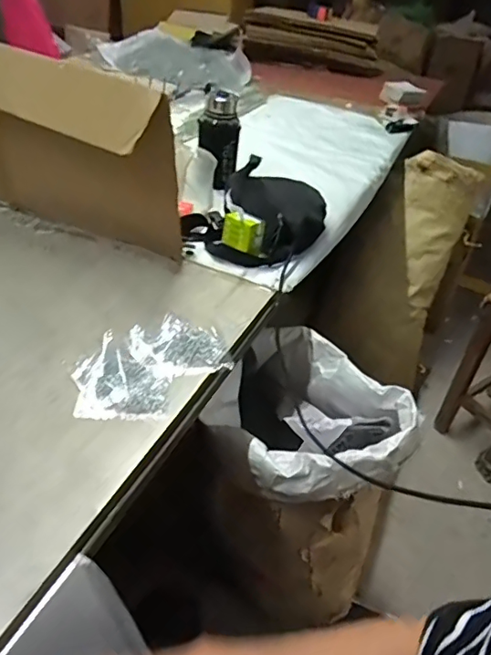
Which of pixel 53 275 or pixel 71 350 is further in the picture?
pixel 53 275

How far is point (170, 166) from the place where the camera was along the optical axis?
0.699 meters

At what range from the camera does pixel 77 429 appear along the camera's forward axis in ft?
1.764

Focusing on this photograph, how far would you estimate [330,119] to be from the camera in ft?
5.243

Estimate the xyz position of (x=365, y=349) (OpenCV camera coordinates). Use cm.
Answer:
(37.3, 6.9, 158.8)

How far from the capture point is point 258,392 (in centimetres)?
98.8

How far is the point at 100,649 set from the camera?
0.417 meters

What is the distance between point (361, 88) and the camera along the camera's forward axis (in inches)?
91.65

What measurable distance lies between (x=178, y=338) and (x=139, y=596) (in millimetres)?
431

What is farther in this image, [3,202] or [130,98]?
[3,202]

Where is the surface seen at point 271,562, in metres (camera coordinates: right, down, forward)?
(0.046, 0.419, 0.911)

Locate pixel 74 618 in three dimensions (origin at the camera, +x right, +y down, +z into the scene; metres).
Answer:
(-0.140, 0.238, 0.418)

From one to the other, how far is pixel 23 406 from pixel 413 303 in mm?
1370

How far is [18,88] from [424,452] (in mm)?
1403

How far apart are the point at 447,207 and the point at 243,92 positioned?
0.755 metres

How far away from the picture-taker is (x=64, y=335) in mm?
652

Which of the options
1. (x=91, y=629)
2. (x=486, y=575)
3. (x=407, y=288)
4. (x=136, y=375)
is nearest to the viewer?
(x=91, y=629)

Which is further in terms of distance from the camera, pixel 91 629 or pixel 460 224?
pixel 460 224

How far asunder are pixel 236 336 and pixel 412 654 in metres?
0.418

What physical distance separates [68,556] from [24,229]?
617 millimetres

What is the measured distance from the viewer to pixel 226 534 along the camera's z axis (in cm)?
90.4

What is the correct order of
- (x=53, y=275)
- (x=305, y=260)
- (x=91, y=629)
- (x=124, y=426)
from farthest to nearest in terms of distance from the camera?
(x=305, y=260) → (x=53, y=275) → (x=124, y=426) → (x=91, y=629)

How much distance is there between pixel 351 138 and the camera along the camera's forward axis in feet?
4.917
